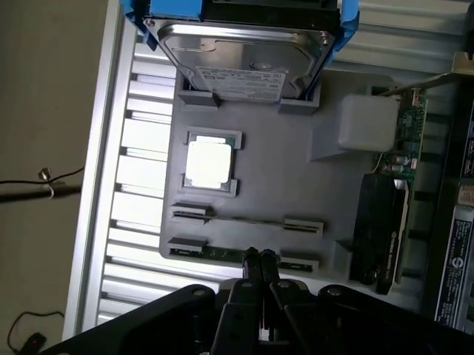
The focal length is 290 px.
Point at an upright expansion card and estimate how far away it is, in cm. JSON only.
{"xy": [386, 222], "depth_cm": 21.7}
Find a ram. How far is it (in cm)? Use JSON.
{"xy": [214, 253], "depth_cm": 28.4}
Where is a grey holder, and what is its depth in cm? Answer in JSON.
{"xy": [297, 170], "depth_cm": 28.9}
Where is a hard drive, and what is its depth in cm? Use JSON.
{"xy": [244, 59], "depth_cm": 17.6}
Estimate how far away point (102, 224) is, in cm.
31.3
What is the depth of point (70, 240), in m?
1.225
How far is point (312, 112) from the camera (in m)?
0.277
